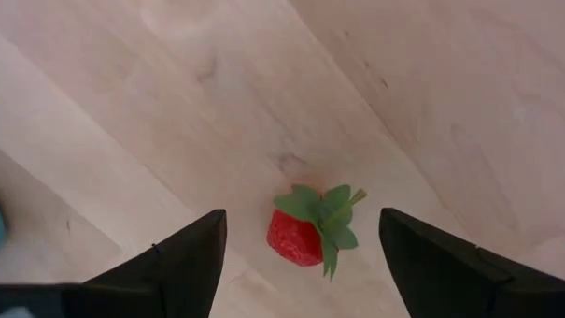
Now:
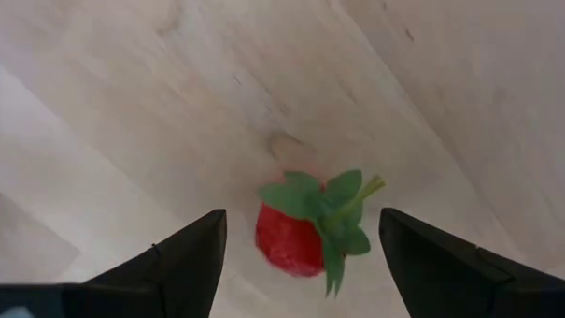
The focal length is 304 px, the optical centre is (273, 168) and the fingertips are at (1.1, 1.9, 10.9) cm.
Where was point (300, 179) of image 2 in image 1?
[304, 192]
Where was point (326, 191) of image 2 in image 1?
[323, 200]
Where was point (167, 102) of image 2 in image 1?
[201, 131]
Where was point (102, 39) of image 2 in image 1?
[154, 84]
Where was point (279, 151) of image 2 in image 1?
[288, 168]
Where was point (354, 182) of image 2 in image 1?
[344, 195]
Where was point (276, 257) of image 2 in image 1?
[285, 250]
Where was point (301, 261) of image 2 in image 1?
[305, 253]
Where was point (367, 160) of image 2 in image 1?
[355, 175]
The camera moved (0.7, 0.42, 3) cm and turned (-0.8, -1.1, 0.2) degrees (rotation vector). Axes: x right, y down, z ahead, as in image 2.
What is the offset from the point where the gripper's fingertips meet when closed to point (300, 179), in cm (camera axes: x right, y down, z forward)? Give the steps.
Match in image 1: (304, 192)
Lens distortion: small
With the camera's turn undone = (304, 192) rotated by (0.8, 1.1, -0.2) degrees = (310, 188)
Disparity in x = 310 - 300 = 10 px
Pixels from centre = 310 - 273 = 37 px
Depth = (focal length * move right - pixels from centre * move ahead) / disparity = (304 * 0.7 - 37 * 3) / 10 = (212.8 - 111) / 10 = 101.8 / 10 = 10.2 cm
Right of the camera = (x - centre x) * depth / focal length = (300 - 273) * 10.2 / 304 = 0.9 cm
Down from the camera = (y - centre y) * depth / focal length = (179 - 168) * 10.2 / 304 = 0.4 cm
Offset = (right, down, depth) - fingertips = (0.9, 0.4, 10.2) - (1.1, 1.9, 10.9) = (-0.2, -1.5, -0.7) cm
If I closed now, would that point be between the fingertips? maybe
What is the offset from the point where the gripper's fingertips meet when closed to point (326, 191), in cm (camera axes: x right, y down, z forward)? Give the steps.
Match in image 1: (323, 200)
Lens distortion: small
With the camera's turn undone = (323, 200) rotated by (0.8, 1.1, -0.2) degrees = (329, 196)
Disparity in y = 196 - 191 = 5 px, too small to triangulate
Depth by eye ≈ 9.7 cm
Right of the camera = (x - centre x) * depth / focal length = (326 - 273) * 9.7 / 304 = 1.7 cm
Down from the camera = (y - centre y) * depth / focal length = (191 - 168) * 9.7 / 304 = 0.7 cm
Offset = (right, down, depth) - fingertips = (1.7, 0.7, 9.7) - (1.1, 1.9, 10.9) = (0.6, -1.2, -1.2) cm
If I closed now, would that point be between the fingertips? maybe
